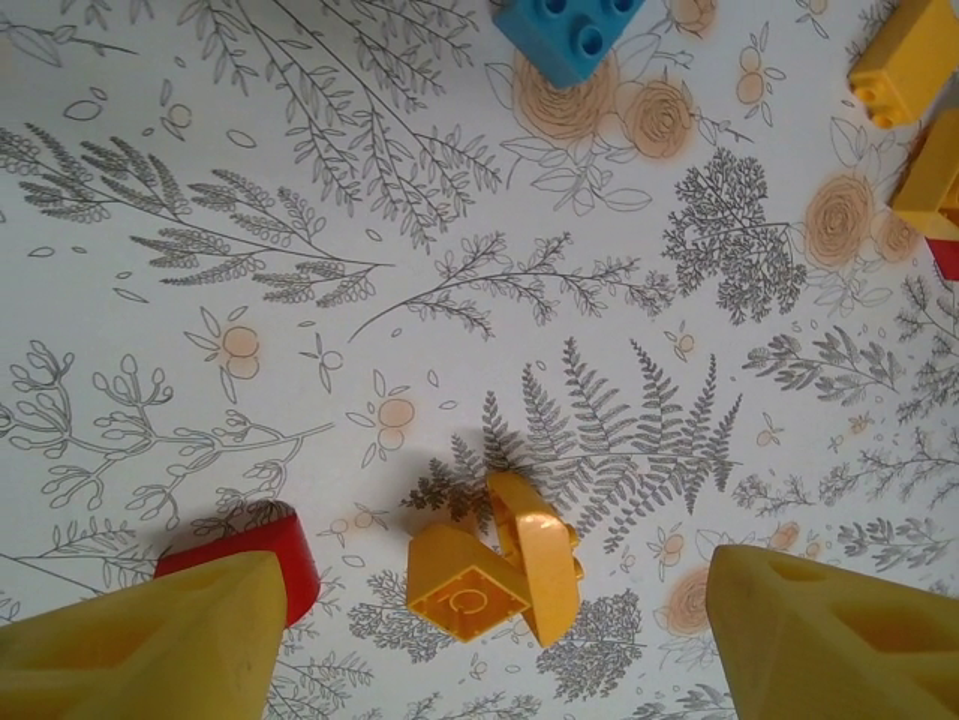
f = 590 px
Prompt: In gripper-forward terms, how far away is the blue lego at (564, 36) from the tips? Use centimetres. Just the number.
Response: 13.1

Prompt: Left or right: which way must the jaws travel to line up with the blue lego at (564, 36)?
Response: right

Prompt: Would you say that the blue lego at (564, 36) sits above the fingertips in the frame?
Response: yes

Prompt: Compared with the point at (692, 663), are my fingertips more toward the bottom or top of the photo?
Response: top

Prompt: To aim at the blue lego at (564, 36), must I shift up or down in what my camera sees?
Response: up

